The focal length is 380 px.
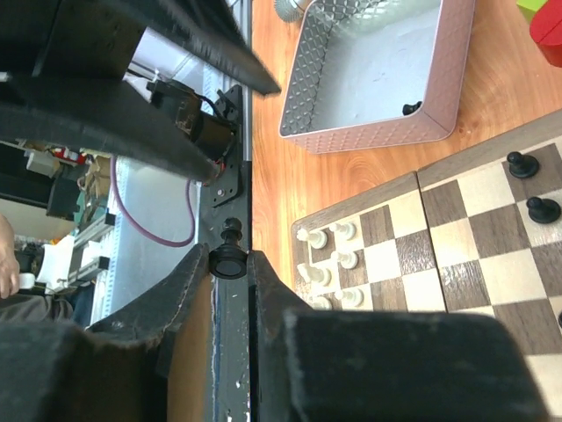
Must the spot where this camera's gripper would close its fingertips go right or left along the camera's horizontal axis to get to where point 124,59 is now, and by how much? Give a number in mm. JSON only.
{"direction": "left", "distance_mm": 60}

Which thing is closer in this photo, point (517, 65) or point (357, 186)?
point (517, 65)

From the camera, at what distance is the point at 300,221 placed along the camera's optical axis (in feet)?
1.308

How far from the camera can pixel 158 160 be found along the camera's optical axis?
0.556 feet

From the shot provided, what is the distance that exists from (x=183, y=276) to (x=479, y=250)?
0.229 meters

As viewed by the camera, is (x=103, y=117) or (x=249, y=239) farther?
(x=249, y=239)

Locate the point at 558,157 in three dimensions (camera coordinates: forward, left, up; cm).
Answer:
(24.8, -17.1, 3.3)

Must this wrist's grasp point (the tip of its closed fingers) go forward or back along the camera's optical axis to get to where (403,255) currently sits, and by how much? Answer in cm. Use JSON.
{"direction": "forward", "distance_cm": 15.8}

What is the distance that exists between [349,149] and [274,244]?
0.144m

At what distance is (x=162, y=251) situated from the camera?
2.170ft

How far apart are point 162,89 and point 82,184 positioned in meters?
3.496

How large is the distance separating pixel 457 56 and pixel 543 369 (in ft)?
0.782

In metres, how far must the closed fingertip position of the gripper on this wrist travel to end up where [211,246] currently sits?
0.411

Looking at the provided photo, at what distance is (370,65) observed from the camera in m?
0.413

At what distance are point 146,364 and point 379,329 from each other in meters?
0.030

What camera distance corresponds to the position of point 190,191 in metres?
0.637

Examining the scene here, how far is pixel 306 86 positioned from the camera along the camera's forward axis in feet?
1.428

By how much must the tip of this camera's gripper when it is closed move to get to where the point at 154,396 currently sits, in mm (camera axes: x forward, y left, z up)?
(-91, -1, -12)

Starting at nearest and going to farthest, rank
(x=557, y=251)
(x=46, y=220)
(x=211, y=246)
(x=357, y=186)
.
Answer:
(x=557, y=251) < (x=357, y=186) < (x=211, y=246) < (x=46, y=220)

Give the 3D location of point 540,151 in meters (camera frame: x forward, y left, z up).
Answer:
(0.256, -0.165, 0.038)

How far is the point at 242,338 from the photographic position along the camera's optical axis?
0.455 metres

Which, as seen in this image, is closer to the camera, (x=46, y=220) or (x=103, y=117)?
(x=103, y=117)

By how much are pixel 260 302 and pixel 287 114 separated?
0.359 m

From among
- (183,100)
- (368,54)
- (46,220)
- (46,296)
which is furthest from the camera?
(46,220)

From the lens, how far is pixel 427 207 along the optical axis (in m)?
0.301

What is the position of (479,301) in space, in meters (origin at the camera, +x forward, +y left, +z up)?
(0.260, -0.129, -0.059)

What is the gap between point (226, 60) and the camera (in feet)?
0.463
